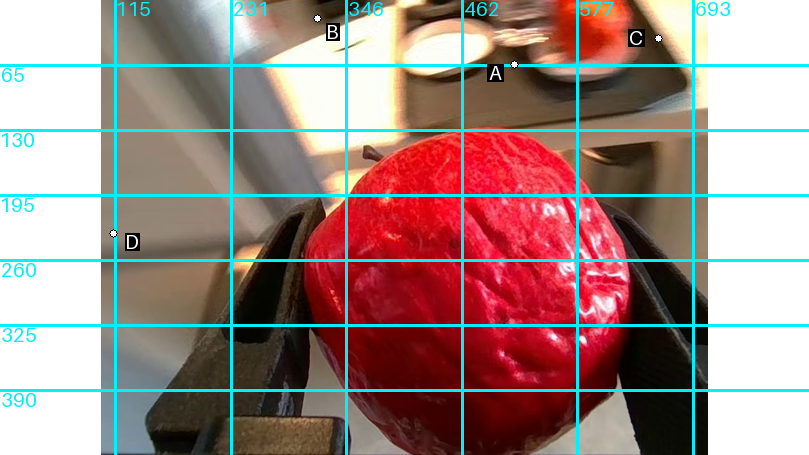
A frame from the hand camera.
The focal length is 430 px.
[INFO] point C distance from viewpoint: 48.5 cm
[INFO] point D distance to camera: 46.4 cm
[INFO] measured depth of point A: 52.5 cm
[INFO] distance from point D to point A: 48.9 cm
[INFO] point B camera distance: 67.2 cm
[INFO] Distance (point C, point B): 47.8 cm
